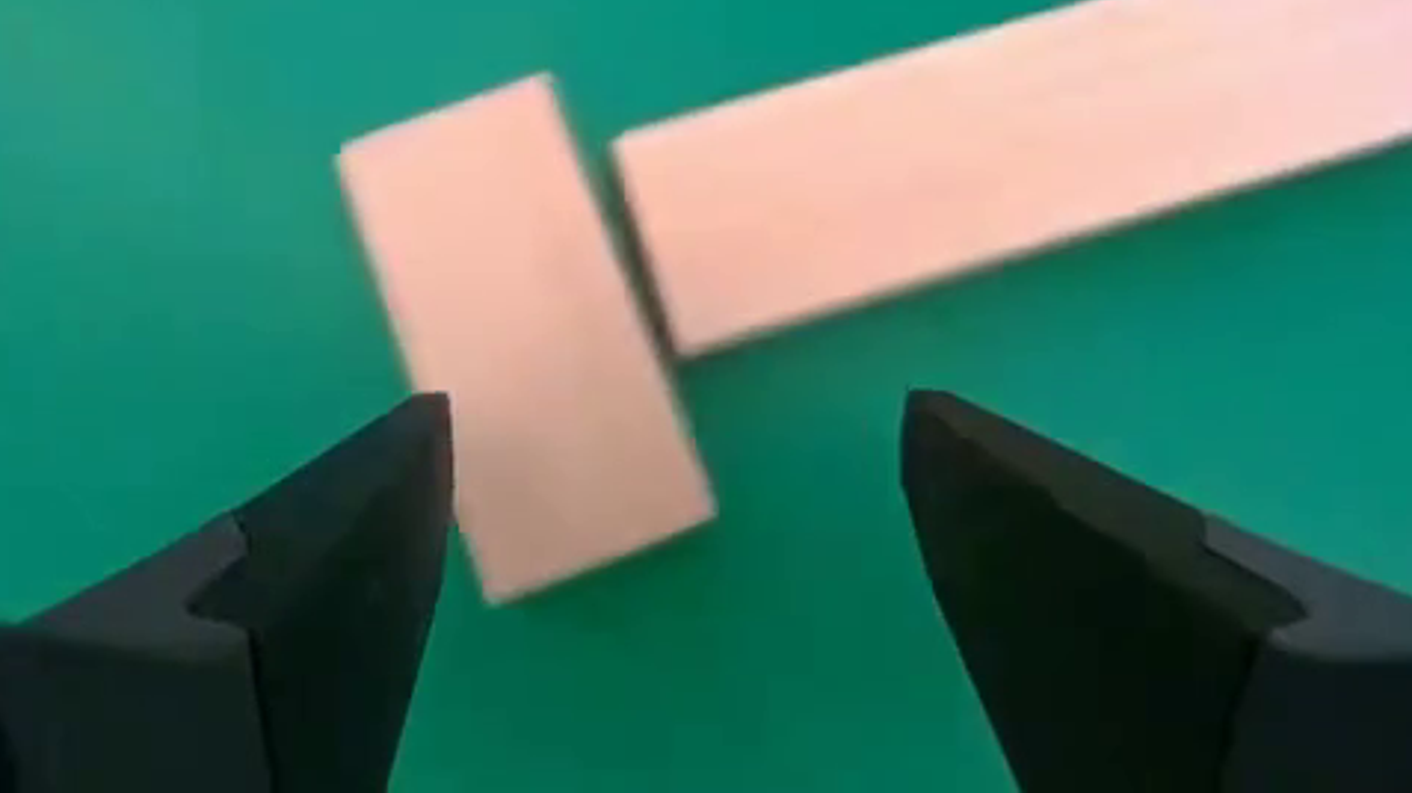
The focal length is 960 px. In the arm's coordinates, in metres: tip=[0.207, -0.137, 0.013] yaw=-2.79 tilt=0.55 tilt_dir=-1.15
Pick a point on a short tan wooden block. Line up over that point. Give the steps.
Short tan wooden block: pixel (522, 332)
Going straight down, the gripper lands at: (677, 429)
Error right in the picture: about -0.018 m
Error up in the picture: about 0.011 m
Picture right, in the arm's axes = (cos(yaw), sin(yaw)) = (cos(-2.79), sin(-2.79)) = (-0.939, -0.344)
Picture up, in the arm's axes = (-sin(yaw), cos(yaw)) = (0.344, -0.939)
Move = error right * picture right + error up * picture up = -0.018 * (-0.939, -0.344) + 0.011 * (0.344, -0.939) = (0.021, -0.004) m
Goal = tip + move = (0.207, -0.137) + (0.021, -0.004) = (0.228, -0.141) m
Length of the move = sqrt(0.021^2 + (-0.004)^2) = 0.021 m
Lined up already (within 0.02 m)? 0.021 >= 0.02, so no
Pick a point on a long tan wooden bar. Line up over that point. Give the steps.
Long tan wooden bar: pixel (1064, 125)
Going straight down, the gripper lands at: (677, 429)
Error right in the picture: about 0.046 m
Error up in the picture: about 0.035 m
Picture right, in the arm's axes = (cos(yaw), sin(yaw)) = (cos(-2.79), sin(-2.79)) = (-0.939, -0.344)
Picture up, in the arm's axes = (-sin(yaw), cos(yaw)) = (0.344, -0.939)
Move = error right * picture right + error up * picture up = 0.046 * (-0.939, -0.344) + 0.035 * (0.344, -0.939) = (-0.031, -0.049) m
Goal = tip + move = (0.207, -0.137) + (-0.031, -0.049) = (0.176, -0.186) m
Length of the move = sqrt((-0.031)^2 + (-0.049)^2) = 0.058 m
Lined up already (within 0.02 m)? 0.058 >= 0.02, so no
